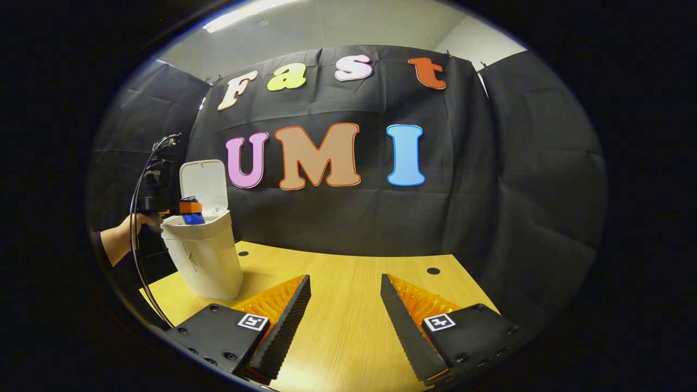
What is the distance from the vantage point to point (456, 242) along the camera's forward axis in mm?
688

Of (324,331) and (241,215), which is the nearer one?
(324,331)

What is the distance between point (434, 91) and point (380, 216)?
703 mm

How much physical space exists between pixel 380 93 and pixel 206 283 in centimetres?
97.5

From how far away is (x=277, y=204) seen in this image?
0.771m

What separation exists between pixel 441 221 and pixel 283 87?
1.043m

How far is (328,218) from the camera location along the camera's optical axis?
752mm

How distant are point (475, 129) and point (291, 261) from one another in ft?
3.396

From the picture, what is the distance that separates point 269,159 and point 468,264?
1105 millimetres

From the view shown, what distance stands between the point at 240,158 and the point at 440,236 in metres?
1.027

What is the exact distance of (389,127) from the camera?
62.3cm

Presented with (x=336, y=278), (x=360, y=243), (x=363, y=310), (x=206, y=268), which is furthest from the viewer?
(x=360, y=243)

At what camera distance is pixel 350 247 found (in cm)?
77.2

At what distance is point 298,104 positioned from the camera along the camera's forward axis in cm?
66.1

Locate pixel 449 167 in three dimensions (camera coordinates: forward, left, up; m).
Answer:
(0.621, -0.427, 0.209)

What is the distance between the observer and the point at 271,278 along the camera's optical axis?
0.547 metres

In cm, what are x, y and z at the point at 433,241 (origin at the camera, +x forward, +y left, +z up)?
(70.6, -38.7, -13.9)

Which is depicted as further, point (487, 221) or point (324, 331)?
point (487, 221)

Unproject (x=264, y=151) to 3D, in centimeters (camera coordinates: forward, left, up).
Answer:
(72.1, 36.7, 32.1)

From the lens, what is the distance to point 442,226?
683 millimetres

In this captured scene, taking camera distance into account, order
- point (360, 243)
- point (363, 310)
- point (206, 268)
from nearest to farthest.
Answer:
point (206, 268) < point (363, 310) < point (360, 243)

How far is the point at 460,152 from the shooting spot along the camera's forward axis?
0.598 m

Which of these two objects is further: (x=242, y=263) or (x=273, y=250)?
(x=273, y=250)
